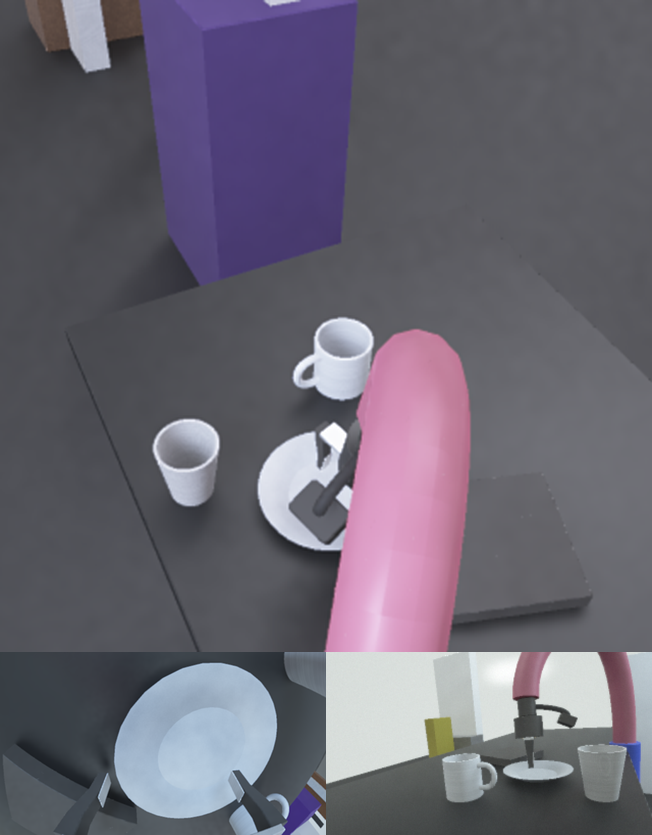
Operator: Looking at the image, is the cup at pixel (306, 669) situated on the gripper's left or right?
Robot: Right.
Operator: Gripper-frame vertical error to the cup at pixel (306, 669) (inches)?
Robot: Up: 4.2 inches.
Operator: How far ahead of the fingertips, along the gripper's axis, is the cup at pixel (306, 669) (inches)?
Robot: 0.2 inches.
